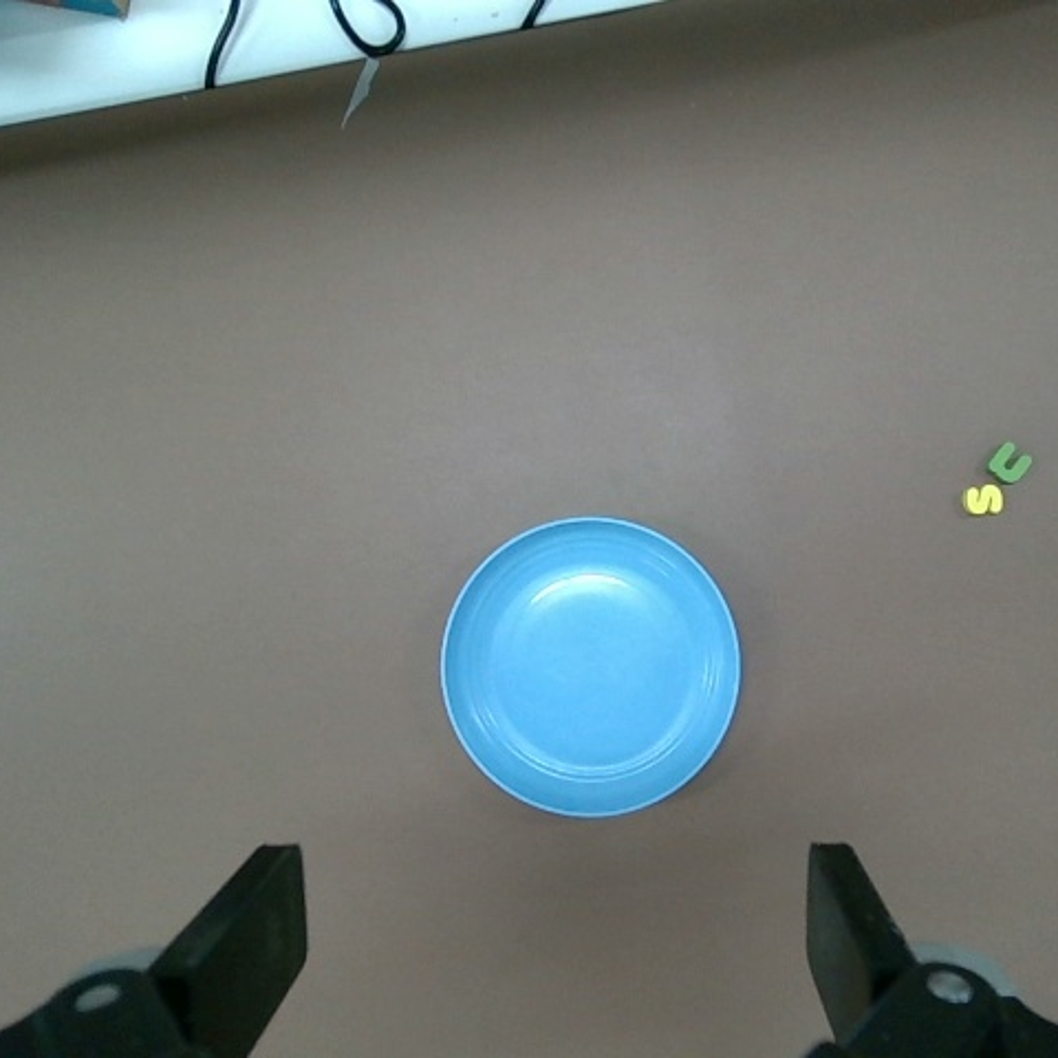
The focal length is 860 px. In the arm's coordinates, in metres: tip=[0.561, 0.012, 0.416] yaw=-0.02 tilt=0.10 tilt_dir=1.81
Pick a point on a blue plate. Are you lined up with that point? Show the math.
Blue plate: pixel (589, 662)
Going straight down, the gripper lands at: (614, 633)
Offset right in the picture ≈ -0.018 m
Offset up in the picture ≈ -0.019 m
Picture right, in the arm's axes = (cos(yaw), sin(yaw)) = (cos(-0.02), sin(-0.02)) = (1.000, -0.020)
Picture up, in the arm's axes = (-sin(yaw), cos(yaw)) = (0.020, 1.000)
Move = offset right × picture right + offset up × picture up = -0.018 × (1.000, -0.020) + (-0.019) × (0.020, 1.000) = (-0.018, -0.019) m
New position = tip + move = (0.561, 0.012) + (-0.018, -0.019) = (0.543, -0.007) m
Distance to move = √((-0.018)² + (-0.019)²) = 0.026 m
Lined up (within 0.02 m)? 0.026 ≥ 0.02, so no
